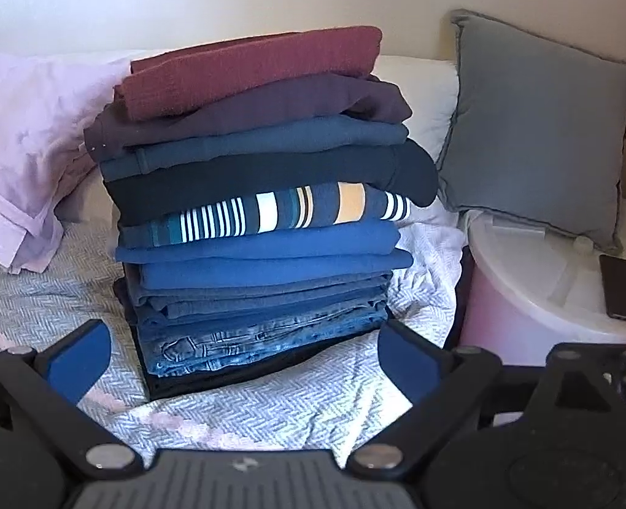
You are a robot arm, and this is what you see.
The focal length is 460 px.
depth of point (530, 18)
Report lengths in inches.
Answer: 30.9 in.
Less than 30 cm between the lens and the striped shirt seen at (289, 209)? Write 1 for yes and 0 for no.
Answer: 0
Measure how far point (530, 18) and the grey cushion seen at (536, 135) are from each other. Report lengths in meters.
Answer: 0.266 m.
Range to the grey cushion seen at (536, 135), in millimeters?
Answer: 765 mm.
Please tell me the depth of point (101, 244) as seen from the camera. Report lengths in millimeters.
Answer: 707 mm.
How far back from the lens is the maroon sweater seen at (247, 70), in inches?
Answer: 15.7 in.
